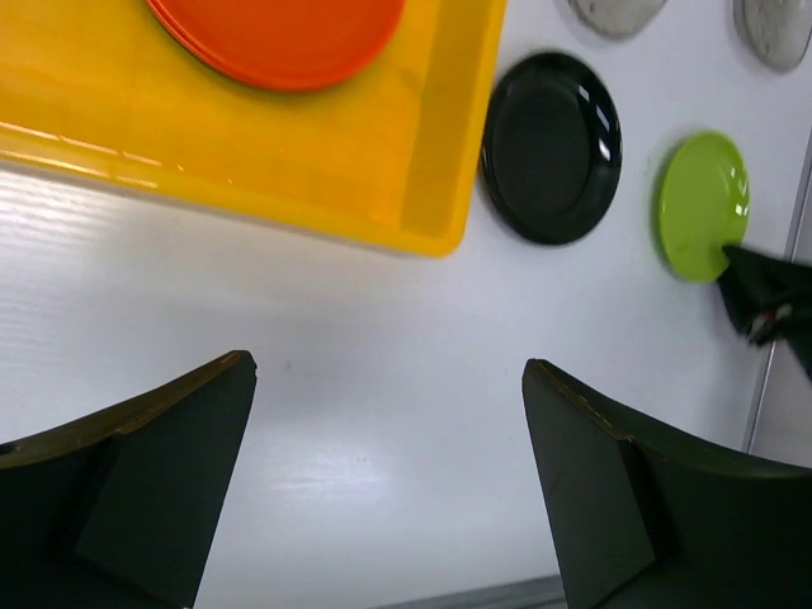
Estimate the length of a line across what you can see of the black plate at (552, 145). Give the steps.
Real size ≈ 14.8 cm
Edge pixels: (541, 244), (562, 52)
Size in pixels = √((562 − 541)² + (244 − 52)²) = 193 px
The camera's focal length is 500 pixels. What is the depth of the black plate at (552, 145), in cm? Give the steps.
Depth = focal length × real size / size in pixels = 500 × 14.8 / 193 = 38.3 cm
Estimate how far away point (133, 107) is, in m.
0.261
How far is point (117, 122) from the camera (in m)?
0.258
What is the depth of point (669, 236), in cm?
49.1
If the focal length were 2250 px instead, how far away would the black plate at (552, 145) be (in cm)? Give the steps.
Depth = focal length × real size / size in pixels = 2250 × 14.8 / 193 = 172.5 cm
